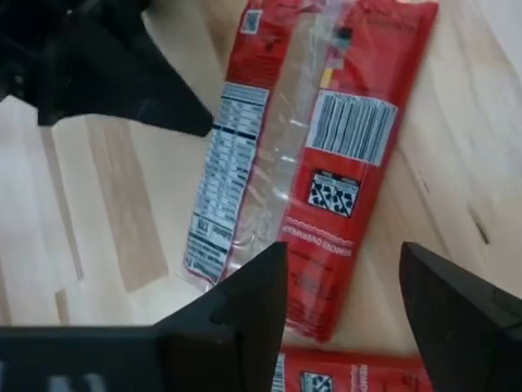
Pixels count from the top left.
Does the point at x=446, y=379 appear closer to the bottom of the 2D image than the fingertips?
Yes.

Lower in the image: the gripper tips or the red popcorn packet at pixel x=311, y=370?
The red popcorn packet at pixel x=311, y=370.

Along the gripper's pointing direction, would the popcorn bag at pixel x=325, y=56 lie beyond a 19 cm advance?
No.

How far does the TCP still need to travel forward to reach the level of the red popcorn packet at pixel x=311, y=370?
About 3.1 cm.

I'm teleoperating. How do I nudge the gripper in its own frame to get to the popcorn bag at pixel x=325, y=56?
Left: 0.3 cm, up: 6.0 cm, forward: 8.4 cm.

